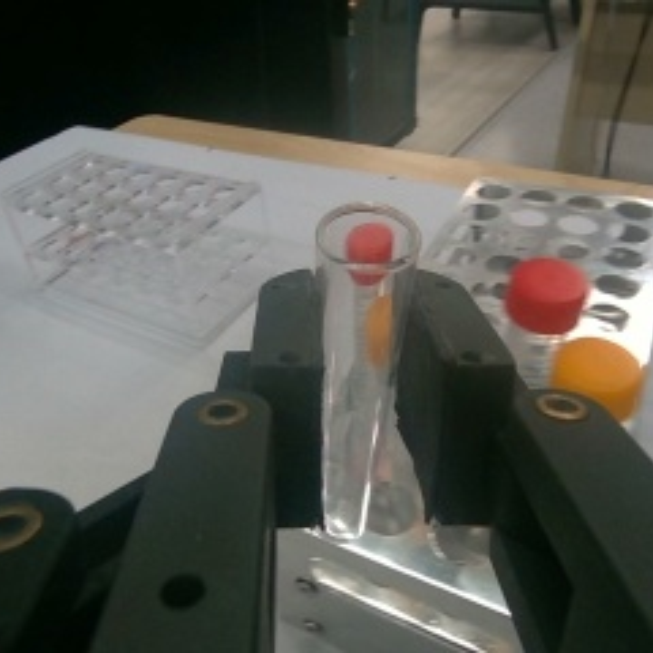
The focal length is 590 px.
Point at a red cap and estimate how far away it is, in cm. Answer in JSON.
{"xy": [545, 295], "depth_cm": 15.4}
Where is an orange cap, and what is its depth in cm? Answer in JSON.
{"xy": [597, 371], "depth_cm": 13.8}
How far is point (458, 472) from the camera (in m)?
0.08
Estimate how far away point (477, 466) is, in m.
0.08
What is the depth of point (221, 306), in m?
0.37
